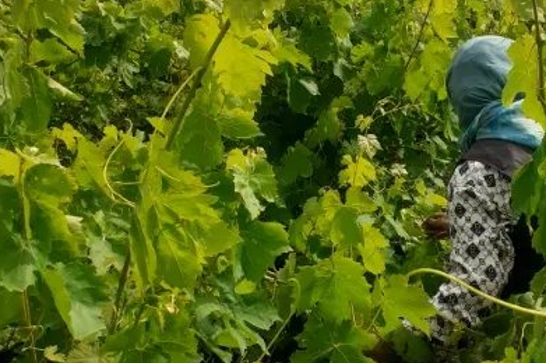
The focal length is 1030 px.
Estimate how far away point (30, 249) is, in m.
1.386
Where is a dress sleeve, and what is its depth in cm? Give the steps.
Pixel: (475, 247)
Opposite edges: (447, 344), (489, 166)
Apparent span = sqrt((489 - 447)**2 + (344 - 166)**2) = 183 px
Real span ~ 39.3 cm
Depth = focal length * real span / apparent span = 1030 * 39.3 / 183 = 221.2 cm
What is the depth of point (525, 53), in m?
1.381
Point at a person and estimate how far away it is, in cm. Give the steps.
Pixel: (483, 189)
Opposite edges: (475, 326), (492, 35)
Apparent span = sqrt((492 - 475)**2 + (326 - 35)**2) = 291 px
Real span ~ 63.8 cm
Depth = focal length * real span / apparent span = 1030 * 63.8 / 291 = 225.8 cm
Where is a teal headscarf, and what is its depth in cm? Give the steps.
Pixel: (486, 95)
Opposite edges: (467, 42), (510, 141)
Apparent span = sqrt((510 - 467)**2 + (141 - 42)**2) = 108 px
Real span ~ 26.3 cm
Depth = focal length * real span / apparent span = 1030 * 26.3 / 108 = 250.8 cm
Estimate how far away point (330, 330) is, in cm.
163.7
